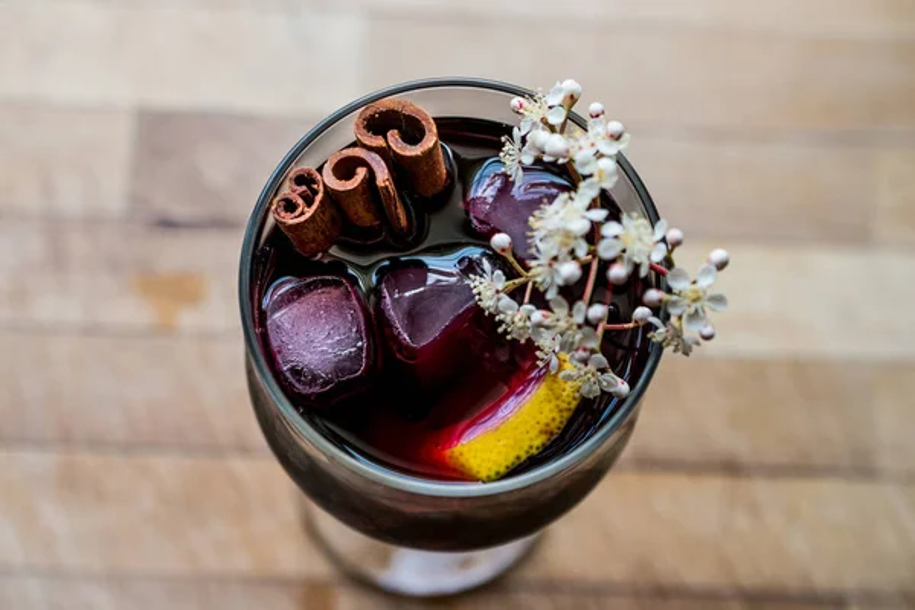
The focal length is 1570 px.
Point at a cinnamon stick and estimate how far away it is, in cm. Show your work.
Pixel: (404, 142)
Edge pixels: (369, 104), (444, 188)
Size in the image = √((444 - 369)² + (188 - 104)²) = 113 px
Physical size ≈ 2.3 cm
Depth = focal length × physical size / size in the image = 1570 × 2.3 / 113 = 32.0 cm
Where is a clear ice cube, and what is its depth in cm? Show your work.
Pixel: (319, 336)
Edge pixels: (299, 279), (342, 395)
Size in the image = √((342 - 299)² + (395 - 279)²) = 124 px
Physical size ≈ 2.6 cm
Depth = focal length × physical size / size in the image = 1570 × 2.6 / 124 = 32.9 cm
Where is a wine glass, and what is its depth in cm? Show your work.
Pixel: (404, 504)
Edge pixels: (395, 87), (436, 590)
Size in the image = √((436 - 395)² + (590 - 87)²) = 505 px
Physical size ≈ 10.6 cm
Depth = focal length × physical size / size in the image = 1570 × 10.6 / 505 = 33.0 cm
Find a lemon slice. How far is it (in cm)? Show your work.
Pixel: (516, 429)
Edge pixels: (458, 470), (575, 383)
Size in the image = √((575 - 458)² + (470 - 383)²) = 146 px
Physical size ≈ 3.0 cm
Depth = focal length × physical size / size in the image = 1570 × 3.0 / 146 = 32.3 cm
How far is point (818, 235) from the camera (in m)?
0.456
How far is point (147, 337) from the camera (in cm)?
43.9
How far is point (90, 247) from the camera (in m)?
0.444
